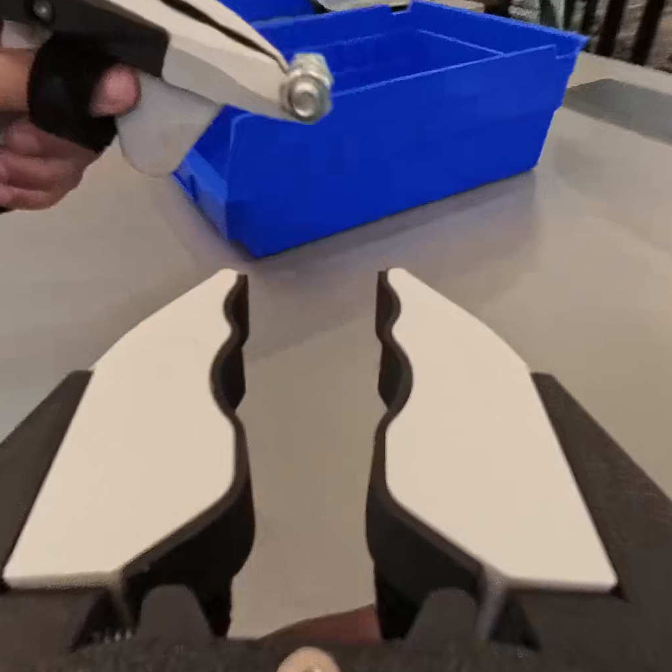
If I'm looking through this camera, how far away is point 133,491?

2.8 inches

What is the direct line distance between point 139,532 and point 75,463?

0.6 inches

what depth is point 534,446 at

3.2 inches

